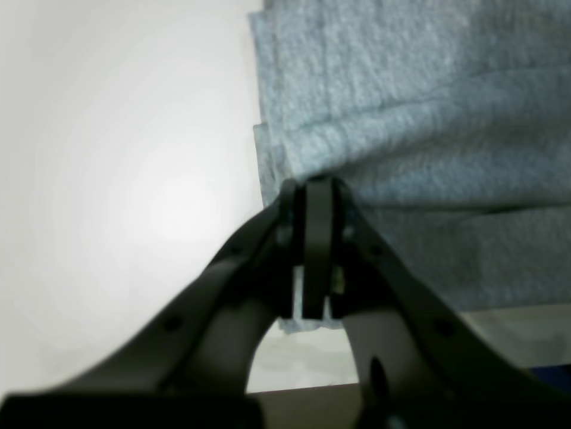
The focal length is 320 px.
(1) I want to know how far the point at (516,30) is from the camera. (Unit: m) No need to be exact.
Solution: Around 0.13 metres
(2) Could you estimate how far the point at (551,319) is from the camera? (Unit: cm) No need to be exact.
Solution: Around 15 centimetres
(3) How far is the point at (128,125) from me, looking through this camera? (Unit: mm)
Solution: Around 171 millimetres
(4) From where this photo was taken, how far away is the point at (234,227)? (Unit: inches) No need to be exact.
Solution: Around 7 inches
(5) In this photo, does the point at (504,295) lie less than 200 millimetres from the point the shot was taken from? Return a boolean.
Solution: True
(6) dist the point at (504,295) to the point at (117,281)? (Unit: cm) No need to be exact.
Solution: Around 20 centimetres
